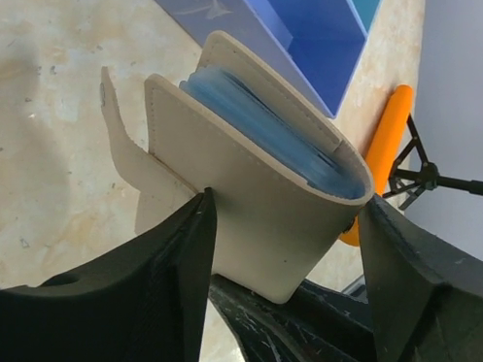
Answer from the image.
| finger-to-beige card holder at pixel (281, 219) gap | 0.8 inches. |
